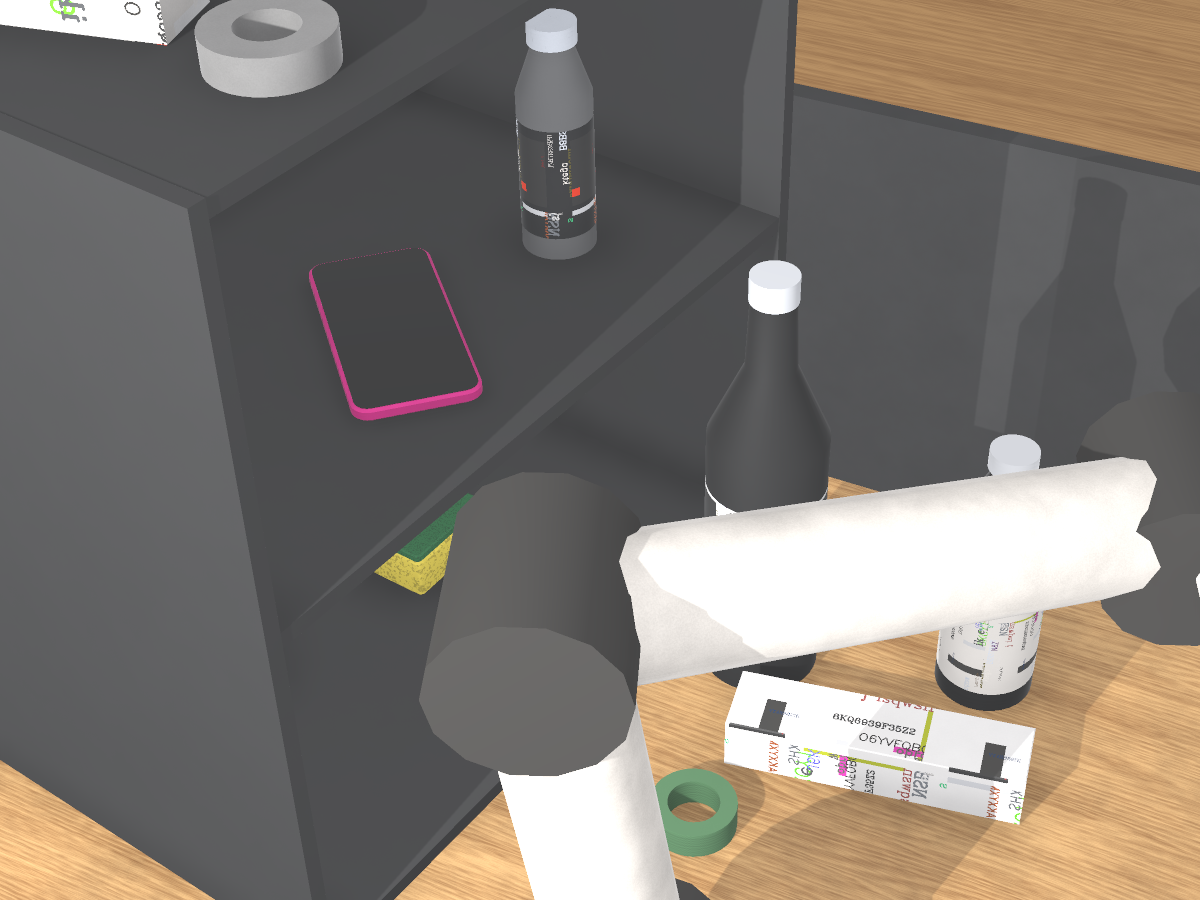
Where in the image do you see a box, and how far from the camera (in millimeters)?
[879, 746], 1185 millimeters

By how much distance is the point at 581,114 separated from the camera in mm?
1152

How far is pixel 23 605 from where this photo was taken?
3.594ft

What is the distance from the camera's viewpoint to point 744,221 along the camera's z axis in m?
1.238

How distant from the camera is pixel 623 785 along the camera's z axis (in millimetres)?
838

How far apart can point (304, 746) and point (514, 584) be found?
508 mm

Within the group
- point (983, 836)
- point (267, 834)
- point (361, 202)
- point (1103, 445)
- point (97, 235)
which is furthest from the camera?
point (361, 202)

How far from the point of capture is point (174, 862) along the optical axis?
1.160 meters

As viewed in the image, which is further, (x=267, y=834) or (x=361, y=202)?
(x=361, y=202)

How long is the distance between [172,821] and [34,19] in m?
0.468

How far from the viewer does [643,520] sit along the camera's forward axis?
1394 millimetres

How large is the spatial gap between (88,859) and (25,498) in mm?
271

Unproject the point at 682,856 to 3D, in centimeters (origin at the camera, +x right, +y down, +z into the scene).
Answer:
(4.9, 24.4, 117.1)

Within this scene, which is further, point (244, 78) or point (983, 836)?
point (983, 836)

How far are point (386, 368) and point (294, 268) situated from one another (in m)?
0.135

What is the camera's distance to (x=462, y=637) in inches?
29.67

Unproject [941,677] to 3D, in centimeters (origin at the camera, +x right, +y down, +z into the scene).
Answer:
(22.2, 14.8, 126.7)

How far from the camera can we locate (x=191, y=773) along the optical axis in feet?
3.541
